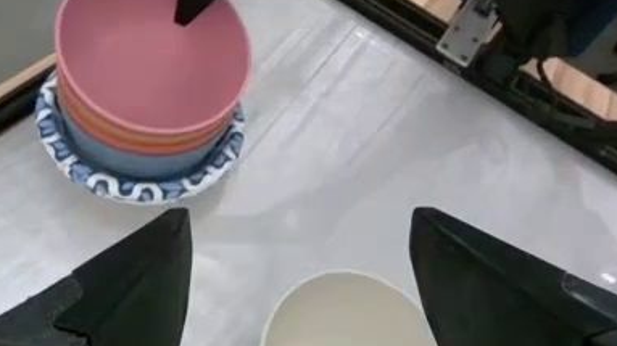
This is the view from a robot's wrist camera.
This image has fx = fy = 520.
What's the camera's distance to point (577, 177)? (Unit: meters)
0.710 meters
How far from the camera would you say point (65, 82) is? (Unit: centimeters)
37.1 centimeters
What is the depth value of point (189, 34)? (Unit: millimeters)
441 millimeters
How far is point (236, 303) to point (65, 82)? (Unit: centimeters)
22.9 centimeters
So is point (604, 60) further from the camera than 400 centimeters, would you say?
No
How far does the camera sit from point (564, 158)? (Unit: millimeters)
726 millimeters
